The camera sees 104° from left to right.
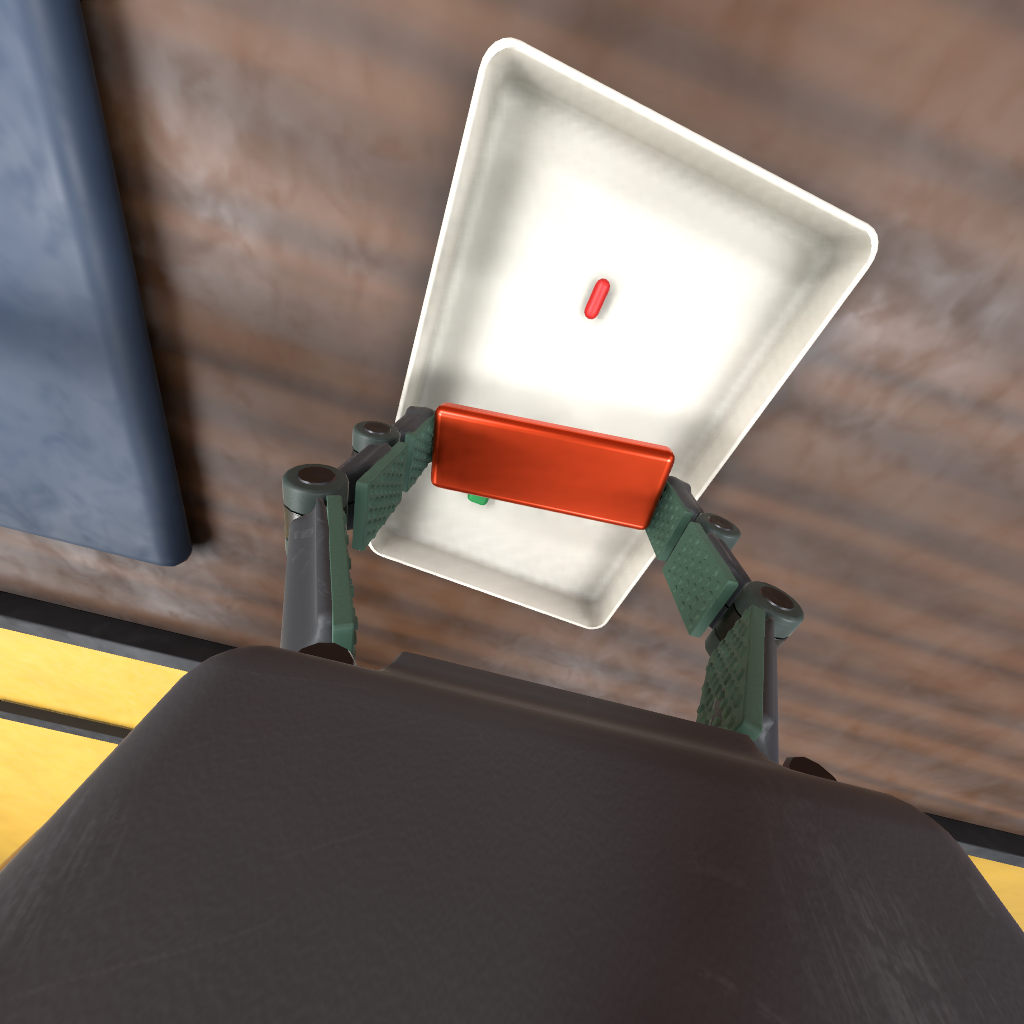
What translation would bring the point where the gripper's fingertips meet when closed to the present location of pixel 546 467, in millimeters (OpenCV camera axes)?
(1, -5, -5)

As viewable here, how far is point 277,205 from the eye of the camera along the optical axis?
206 millimetres

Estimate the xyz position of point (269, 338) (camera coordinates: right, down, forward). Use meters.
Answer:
(-0.148, -0.106, 0.241)

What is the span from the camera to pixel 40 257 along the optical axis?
203 millimetres

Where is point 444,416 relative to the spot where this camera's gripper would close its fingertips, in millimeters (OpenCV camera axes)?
(-41, -25, -9)

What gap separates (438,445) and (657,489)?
0.093 m

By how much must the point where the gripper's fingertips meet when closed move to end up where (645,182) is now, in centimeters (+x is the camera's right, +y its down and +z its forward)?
(4.9, -14.2, 1.7)

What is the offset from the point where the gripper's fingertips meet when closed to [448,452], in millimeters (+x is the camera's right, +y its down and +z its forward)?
(-41, -12, -1)

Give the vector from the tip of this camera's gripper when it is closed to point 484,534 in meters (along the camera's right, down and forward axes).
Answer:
(-0.034, 0.030, 0.125)

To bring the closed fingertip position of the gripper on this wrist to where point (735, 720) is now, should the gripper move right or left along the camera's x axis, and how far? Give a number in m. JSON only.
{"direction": "right", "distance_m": 0.030}

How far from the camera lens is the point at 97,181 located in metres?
0.193

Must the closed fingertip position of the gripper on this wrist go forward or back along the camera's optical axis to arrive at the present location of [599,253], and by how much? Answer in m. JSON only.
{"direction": "forward", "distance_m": 0.032}

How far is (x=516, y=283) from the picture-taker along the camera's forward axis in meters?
0.211

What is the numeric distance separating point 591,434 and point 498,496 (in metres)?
0.048

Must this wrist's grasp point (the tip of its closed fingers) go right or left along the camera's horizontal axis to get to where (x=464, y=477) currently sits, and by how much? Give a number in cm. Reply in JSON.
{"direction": "left", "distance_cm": 3.4}

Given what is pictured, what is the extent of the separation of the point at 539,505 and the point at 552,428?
3.4 cm

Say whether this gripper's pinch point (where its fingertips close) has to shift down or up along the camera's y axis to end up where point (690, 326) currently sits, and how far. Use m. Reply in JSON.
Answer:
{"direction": "up", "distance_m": 0.087}

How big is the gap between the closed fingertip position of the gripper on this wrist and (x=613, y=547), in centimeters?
14.1

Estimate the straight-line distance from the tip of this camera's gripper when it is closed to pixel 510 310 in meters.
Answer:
0.110

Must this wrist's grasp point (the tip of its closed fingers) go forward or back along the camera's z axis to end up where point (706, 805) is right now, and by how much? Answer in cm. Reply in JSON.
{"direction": "back", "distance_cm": 12.8}
